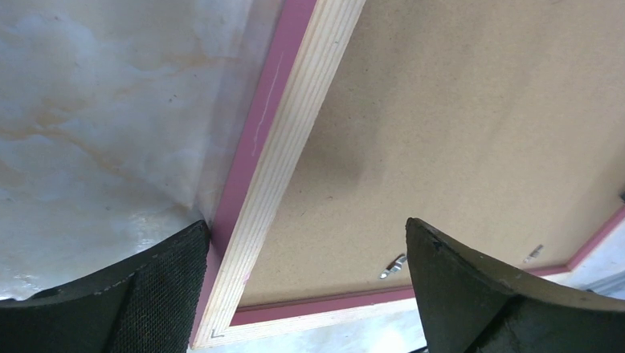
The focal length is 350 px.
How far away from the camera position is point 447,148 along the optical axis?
0.612 ft

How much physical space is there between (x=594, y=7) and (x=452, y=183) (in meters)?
0.110

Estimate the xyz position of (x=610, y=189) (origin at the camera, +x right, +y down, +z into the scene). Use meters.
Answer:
(0.283, 0.013, 0.331)

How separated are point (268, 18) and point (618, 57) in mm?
221

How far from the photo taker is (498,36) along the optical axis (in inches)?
6.18

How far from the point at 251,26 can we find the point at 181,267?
0.266 feet

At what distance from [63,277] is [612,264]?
730 mm

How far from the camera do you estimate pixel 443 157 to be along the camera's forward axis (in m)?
0.189

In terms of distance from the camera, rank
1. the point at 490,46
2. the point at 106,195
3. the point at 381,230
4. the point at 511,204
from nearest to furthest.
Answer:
the point at 106,195 < the point at 490,46 < the point at 381,230 < the point at 511,204

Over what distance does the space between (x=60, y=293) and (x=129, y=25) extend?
71 millimetres

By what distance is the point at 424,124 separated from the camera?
0.168m

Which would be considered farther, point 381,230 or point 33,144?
point 381,230

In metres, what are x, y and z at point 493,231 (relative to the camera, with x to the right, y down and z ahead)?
(0.140, 0.043, 0.268)

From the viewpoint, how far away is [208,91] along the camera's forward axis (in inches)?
4.52

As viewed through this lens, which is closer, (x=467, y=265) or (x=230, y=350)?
(x=467, y=265)

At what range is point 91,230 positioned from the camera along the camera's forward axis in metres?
0.125

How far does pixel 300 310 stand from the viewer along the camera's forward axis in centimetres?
20.0

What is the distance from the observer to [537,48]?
0.173 metres

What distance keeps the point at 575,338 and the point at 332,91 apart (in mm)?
104

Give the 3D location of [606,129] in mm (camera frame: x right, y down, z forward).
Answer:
(217, -34, 257)

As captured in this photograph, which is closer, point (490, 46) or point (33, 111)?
point (33, 111)

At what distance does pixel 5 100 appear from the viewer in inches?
3.62

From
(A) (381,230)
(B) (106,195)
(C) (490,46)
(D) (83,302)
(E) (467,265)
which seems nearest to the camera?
(D) (83,302)
